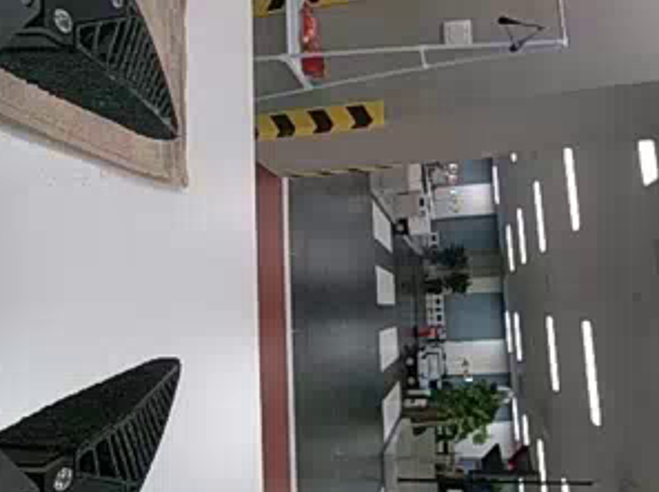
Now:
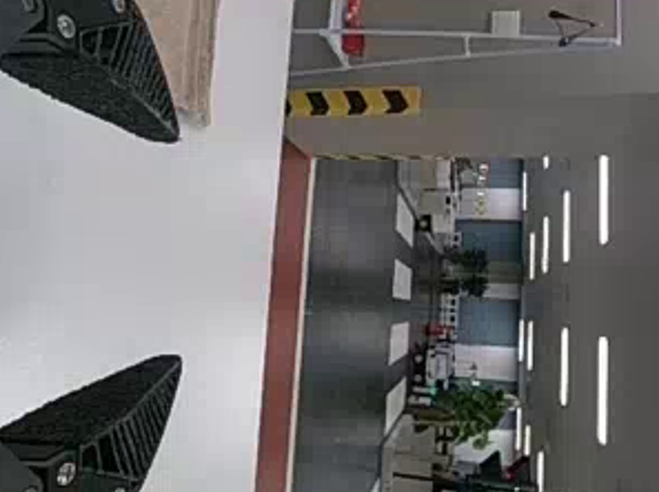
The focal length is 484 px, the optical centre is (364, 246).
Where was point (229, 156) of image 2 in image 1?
[209, 210]
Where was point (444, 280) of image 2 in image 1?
[427, 280]
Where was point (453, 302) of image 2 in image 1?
[438, 301]
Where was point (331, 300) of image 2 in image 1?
[317, 314]
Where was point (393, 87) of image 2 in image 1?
[357, 103]
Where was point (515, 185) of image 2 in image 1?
[486, 179]
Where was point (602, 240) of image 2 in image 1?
[574, 227]
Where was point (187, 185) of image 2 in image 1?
[174, 245]
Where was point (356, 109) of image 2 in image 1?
[322, 128]
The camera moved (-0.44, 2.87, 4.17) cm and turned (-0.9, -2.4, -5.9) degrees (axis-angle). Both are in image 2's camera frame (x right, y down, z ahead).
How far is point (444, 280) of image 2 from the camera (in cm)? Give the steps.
Match in image 1: (427, 280)
Lens distortion: small
With the camera's turn undone = (427, 280) rotated by (0.9, 2.4, 5.9) degrees = (444, 280)
Disparity in x = 444 − 444 = 0 px, too small to triangulate
Depth ≈ 1286.5 cm
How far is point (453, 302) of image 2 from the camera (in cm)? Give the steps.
Match in image 1: (438, 301)
Lens distortion: small
With the camera's turn undone = (438, 301) rotated by (0.9, 2.4, 5.9) degrees = (453, 302)
Disparity in x = 453 − 453 = 0 px, too small to triangulate
Depth ≈ 1286.2 cm
